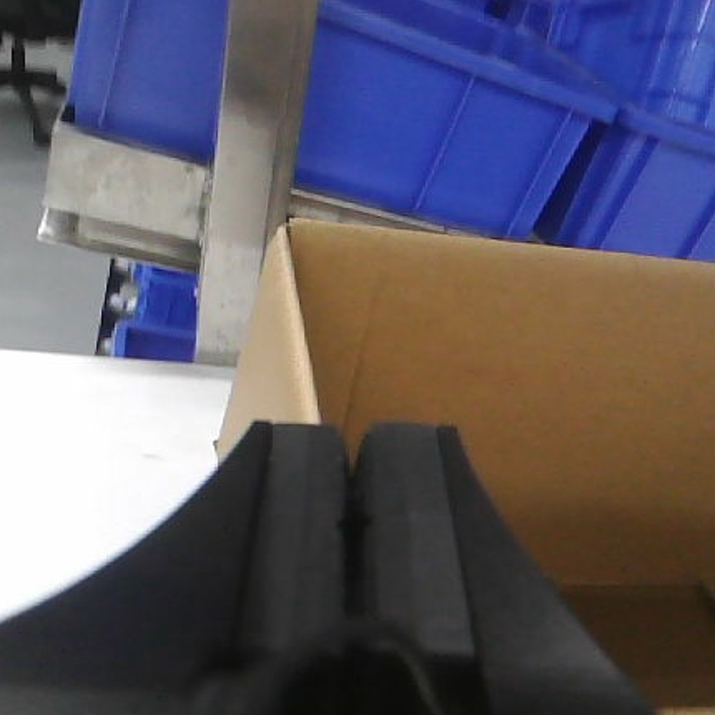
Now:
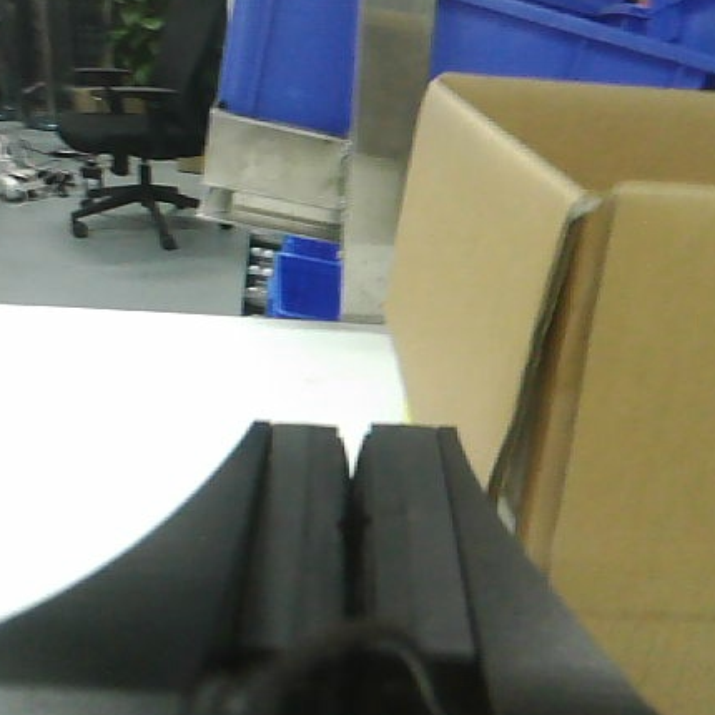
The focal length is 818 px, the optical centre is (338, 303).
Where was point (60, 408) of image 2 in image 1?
out of view
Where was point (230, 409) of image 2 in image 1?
[57, 496]
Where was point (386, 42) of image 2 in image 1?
[252, 87]
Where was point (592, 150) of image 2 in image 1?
[455, 297]
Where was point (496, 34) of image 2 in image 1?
[379, 65]
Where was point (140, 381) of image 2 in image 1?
out of view
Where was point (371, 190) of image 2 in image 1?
[232, 236]
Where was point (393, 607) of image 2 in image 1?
on the gripper
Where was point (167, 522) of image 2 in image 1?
on the gripper
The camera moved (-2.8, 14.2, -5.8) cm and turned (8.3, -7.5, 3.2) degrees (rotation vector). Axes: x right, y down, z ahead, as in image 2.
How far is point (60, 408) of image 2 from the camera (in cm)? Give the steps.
Match in image 1: out of view, so can't triangulate
Depth: about 59.6 cm
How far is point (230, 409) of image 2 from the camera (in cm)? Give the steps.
Match in image 1: (57, 496)
Lens distortion: small
Corrected for the turn = (57, 496) rotated by (-8.3, 7.5, -3.2) degrees = (177, 630)
Parallax in y = 630 - 409 = 221 px
Pixels from centre = 630 - 303 = 327 px
Depth = (focal length * move down - pixels from centre * move ahead) / parallax = (818 * 14.2 - 327 * (-5.8)) / 221 = (11615.6 - (-1896.6)) / 221 = 13512.2 / 221 = 61.1 cm
